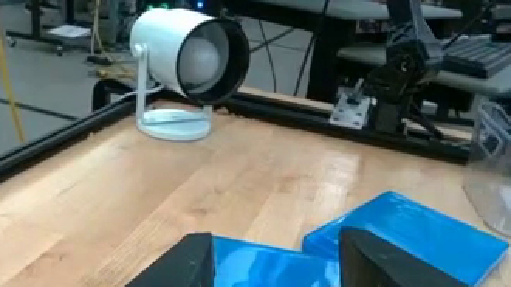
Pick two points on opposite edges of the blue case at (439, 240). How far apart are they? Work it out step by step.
Physical size ≈ 16.4 cm
Edges: (336, 220), (504, 253)
Size in pixels = √((504 − 336)² + (253 − 220)²) = 171 px
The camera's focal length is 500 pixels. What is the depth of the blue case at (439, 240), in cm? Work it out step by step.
Distance = focal length × physical size / size in pixels = 500 × 16.4 / 171 = 48.0 cm
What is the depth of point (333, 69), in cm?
115.9
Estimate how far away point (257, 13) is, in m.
1.294
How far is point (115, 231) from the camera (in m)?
0.464
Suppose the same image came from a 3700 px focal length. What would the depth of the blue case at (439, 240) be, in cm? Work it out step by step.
Distance = focal length × physical size / size in pixels = 3700 × 16.4 / 171 = 354.9 cm
